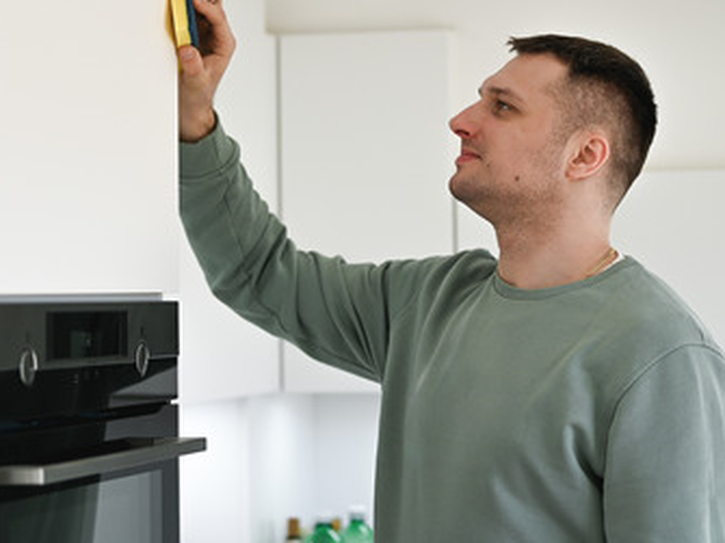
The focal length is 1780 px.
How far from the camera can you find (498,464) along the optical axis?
176cm

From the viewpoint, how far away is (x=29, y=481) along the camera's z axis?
1.49 meters

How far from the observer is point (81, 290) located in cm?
163

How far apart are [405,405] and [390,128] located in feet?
4.41

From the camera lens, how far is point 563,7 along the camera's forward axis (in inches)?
130

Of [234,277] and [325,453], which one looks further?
[325,453]

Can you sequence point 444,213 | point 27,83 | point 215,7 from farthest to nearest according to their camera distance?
point 444,213 > point 215,7 > point 27,83

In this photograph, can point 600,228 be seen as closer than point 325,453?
Yes

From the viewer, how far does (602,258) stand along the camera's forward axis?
1887mm

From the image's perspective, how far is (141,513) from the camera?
1.75m

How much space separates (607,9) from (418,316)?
1454 millimetres

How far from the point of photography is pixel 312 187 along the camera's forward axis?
10.6 ft

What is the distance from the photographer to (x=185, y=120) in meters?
1.90

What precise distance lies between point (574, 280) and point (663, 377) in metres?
0.22

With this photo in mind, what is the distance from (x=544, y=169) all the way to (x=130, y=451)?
20.9 inches

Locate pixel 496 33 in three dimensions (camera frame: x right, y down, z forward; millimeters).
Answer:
(249, -442, 3291)

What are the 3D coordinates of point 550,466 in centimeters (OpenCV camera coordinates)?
(18, 19, 173)

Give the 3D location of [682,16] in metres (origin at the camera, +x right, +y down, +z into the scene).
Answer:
(0.59, -0.47, 3.24)

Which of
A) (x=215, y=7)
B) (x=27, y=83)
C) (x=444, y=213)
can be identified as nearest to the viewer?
(x=27, y=83)

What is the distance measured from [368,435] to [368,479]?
86 mm

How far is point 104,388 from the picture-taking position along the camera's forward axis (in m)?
1.68

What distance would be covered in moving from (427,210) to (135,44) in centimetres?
149

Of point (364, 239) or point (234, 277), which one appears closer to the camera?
point (234, 277)
